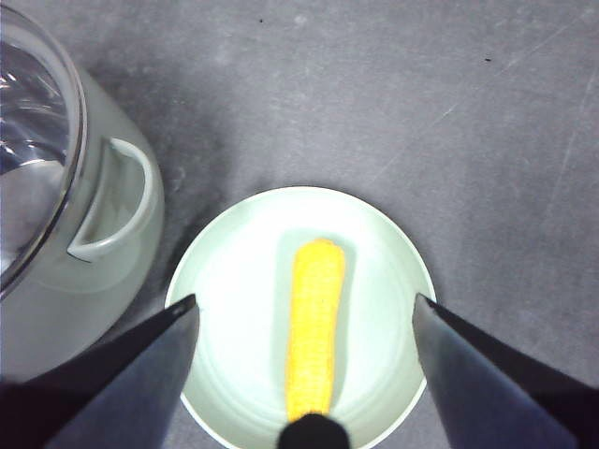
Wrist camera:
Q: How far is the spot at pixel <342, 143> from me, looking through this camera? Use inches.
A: approximately 14.9 inches
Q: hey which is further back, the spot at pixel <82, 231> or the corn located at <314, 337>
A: the corn located at <314, 337>
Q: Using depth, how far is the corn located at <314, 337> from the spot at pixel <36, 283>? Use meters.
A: approximately 0.167 meters
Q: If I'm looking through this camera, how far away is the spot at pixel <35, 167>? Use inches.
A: approximately 14.3 inches
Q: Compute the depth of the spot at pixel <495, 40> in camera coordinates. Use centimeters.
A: approximately 40.5 centimeters
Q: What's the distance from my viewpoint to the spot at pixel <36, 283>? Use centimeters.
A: approximately 22.1 centimeters
